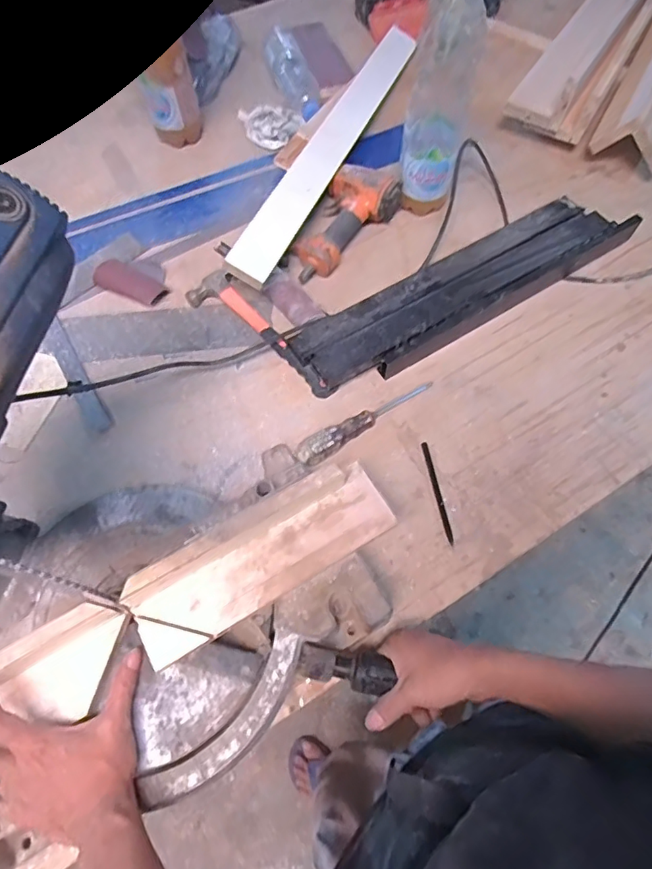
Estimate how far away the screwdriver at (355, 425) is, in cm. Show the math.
Edge pixels: (304, 466), (430, 382)
Physical size across the line of sight ≈ 20.1 cm
Size in pixels = √((430 − 304)² + (466 − 382)²) = 151 px
Focal length ≈ 510 px
Distance = focal length × physical size / size in pixels = 510 × 20.1 / 151 = 67.9 cm
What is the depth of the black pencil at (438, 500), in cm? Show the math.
Edge pixels: (423, 442), (452, 546)
Physical size across the line of sight ≈ 14.0 cm
Size in pixels = √((452 − 423)² + (546 − 442)²) = 108 px
Distance = focal length × physical size / size in pixels = 510 × 14.0 / 108 = 66.1 cm
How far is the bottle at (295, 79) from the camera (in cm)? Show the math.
Edge pixels: (270, 31), (313, 115)
Physical size across the line of sight ≈ 17.8 cm
Size in pixels = √((313 − 270)² + (115 − 31)²) = 94 px
Distance = focal length × physical size / size in pixels = 510 × 17.8 / 94 = 96.6 cm
